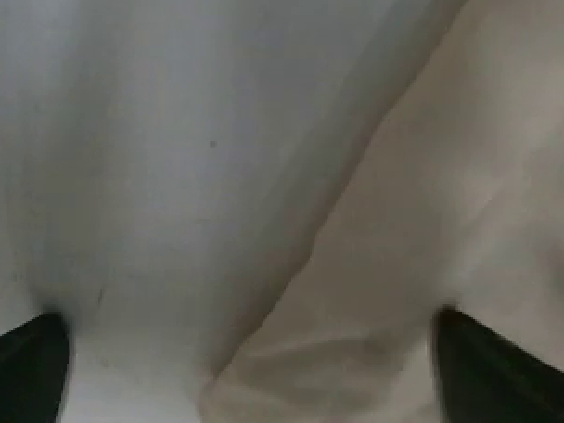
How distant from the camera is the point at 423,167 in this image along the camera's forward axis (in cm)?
11.2

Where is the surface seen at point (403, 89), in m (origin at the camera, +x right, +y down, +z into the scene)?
(0.017, -0.017, 0.102)

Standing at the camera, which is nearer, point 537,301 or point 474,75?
point 474,75

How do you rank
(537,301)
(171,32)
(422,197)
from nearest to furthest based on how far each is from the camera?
(171,32)
(422,197)
(537,301)

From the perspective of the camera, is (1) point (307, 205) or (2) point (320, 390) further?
(2) point (320, 390)

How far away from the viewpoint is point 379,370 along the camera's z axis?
0.519ft

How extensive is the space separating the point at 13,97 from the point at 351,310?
7.6 centimetres

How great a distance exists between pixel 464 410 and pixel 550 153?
1.75 inches

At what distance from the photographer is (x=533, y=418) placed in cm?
8.9

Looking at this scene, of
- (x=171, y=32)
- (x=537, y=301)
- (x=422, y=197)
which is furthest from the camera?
(x=537, y=301)

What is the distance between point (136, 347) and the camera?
15.9 centimetres

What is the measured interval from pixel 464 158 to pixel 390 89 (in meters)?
0.02

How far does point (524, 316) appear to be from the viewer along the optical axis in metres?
0.15

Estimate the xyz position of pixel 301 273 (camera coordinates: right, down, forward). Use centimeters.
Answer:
(0.4, 1.2, 13.5)

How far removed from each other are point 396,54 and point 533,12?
17 mm

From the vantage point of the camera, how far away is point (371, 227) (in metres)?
0.12

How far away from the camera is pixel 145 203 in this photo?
0.12 metres

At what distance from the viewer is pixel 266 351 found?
0.15 meters

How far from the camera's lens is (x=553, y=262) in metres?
0.14

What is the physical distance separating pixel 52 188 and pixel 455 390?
0.252 ft

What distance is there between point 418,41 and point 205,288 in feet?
0.22

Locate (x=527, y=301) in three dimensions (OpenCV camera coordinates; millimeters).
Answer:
(49, 18, 145)

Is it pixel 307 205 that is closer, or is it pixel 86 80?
pixel 86 80
